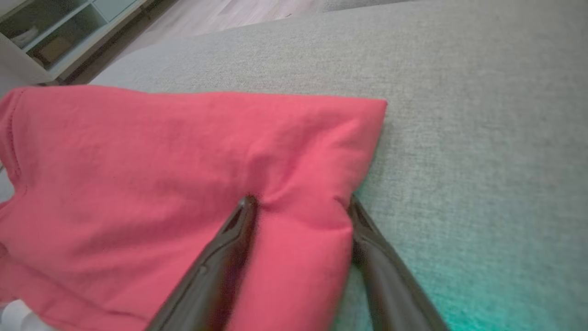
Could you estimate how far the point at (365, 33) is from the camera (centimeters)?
Approximately 16.4 cm
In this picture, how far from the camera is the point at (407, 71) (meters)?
Approximately 0.126 m
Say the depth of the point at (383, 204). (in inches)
Approximately 3.6 in
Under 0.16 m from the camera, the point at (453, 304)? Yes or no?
Yes
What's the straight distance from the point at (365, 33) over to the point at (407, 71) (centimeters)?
Approximately 6.1 cm
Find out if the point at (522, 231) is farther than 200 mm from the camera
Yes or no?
No
